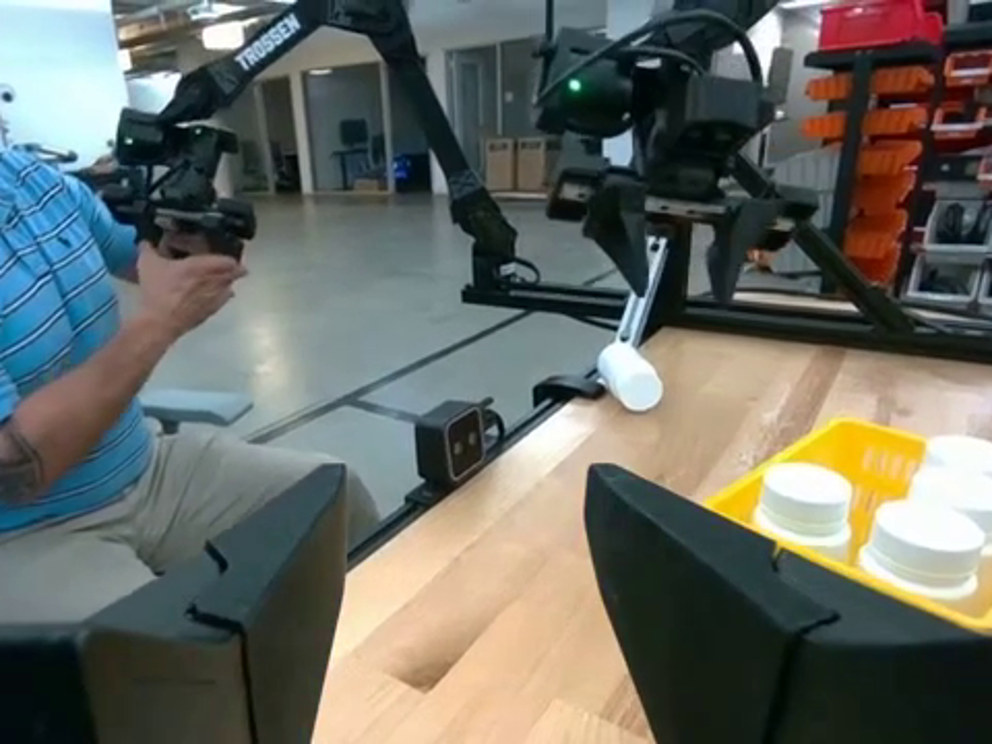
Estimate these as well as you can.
Increasing the gripper's distance from the bottle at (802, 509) requires a lateral move to the left.
The bottle at (802, 509) reaches the shallow bright-yellow plastic basket at (866, 451) after moving, by the camera's directions, 4in right, 1in up and 4in forward.
